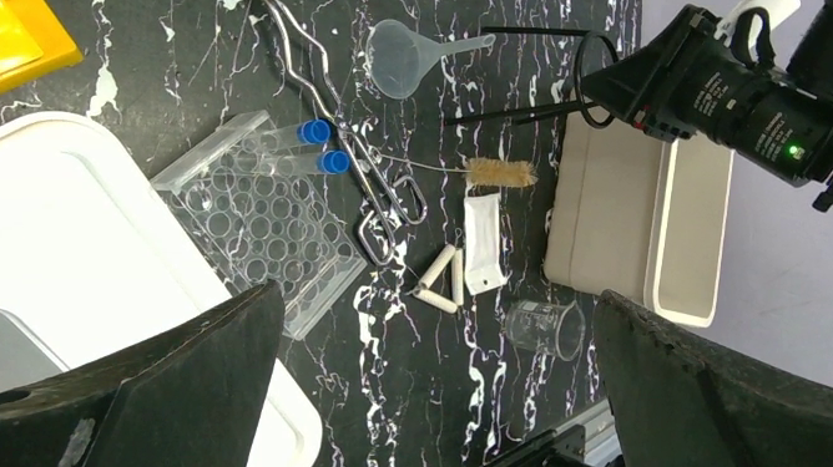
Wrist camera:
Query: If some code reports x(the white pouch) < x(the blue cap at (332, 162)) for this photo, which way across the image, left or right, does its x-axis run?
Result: Left.
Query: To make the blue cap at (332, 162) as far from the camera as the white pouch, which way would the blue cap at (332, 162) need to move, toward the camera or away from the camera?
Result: Away from the camera.
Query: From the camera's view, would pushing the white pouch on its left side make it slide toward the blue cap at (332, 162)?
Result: No.
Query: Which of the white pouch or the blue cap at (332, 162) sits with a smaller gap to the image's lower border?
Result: The white pouch.
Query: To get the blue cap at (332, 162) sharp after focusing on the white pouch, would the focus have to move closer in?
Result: Yes.
